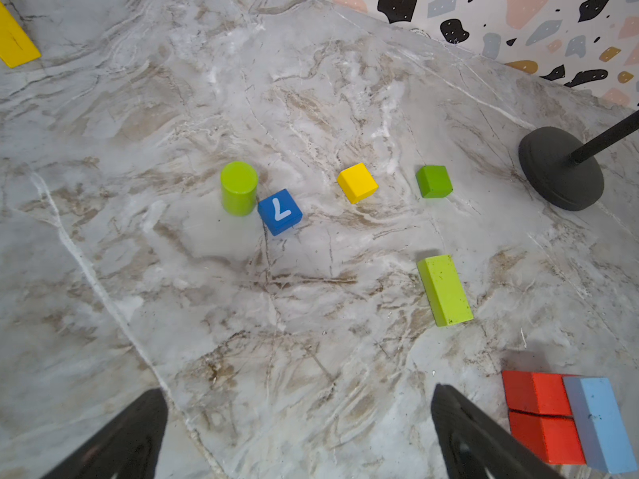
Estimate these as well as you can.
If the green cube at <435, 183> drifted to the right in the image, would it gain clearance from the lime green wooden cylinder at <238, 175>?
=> yes
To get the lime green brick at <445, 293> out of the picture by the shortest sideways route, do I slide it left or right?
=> right
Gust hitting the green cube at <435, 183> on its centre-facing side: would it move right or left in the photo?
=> right
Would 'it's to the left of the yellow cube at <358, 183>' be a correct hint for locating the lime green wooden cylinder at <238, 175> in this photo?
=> yes
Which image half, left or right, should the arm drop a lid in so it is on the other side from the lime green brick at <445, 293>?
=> left
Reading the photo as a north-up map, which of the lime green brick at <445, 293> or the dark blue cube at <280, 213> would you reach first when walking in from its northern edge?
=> the dark blue cube
